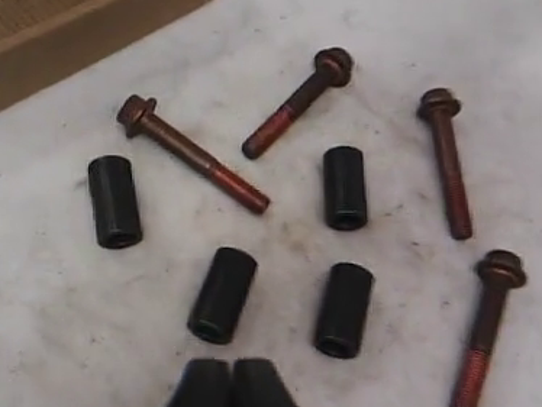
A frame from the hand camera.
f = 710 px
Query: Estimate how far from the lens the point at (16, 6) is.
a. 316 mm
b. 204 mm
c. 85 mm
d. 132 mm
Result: a
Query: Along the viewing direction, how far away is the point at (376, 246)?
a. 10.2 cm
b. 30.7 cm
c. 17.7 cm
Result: b
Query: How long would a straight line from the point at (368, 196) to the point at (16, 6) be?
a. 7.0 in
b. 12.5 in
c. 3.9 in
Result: a
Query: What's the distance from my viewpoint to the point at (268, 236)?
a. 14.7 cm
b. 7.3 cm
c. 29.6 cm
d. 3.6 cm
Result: c
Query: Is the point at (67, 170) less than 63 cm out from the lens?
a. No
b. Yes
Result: b
